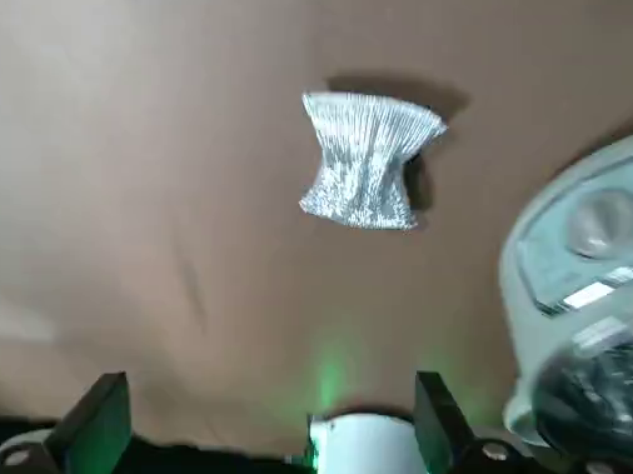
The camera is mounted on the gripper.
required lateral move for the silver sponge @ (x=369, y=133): right
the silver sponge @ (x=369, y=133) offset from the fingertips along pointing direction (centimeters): 17.7
